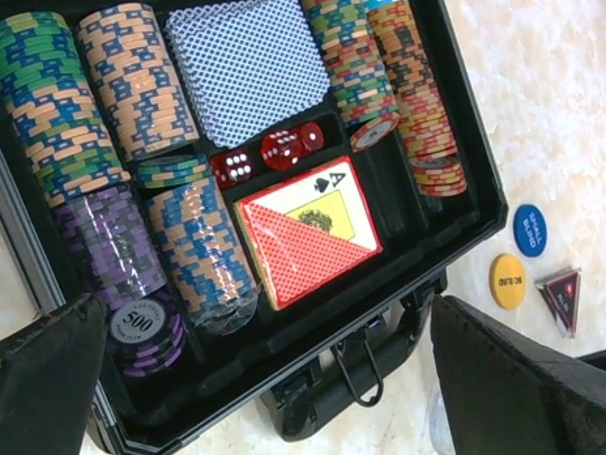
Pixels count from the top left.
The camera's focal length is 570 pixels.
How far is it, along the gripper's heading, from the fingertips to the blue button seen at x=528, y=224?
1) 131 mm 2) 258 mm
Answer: 2
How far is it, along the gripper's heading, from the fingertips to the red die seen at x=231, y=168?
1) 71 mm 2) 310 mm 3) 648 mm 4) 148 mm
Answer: 4
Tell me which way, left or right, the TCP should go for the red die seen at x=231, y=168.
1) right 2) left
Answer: 2
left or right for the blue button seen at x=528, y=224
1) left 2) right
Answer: 2
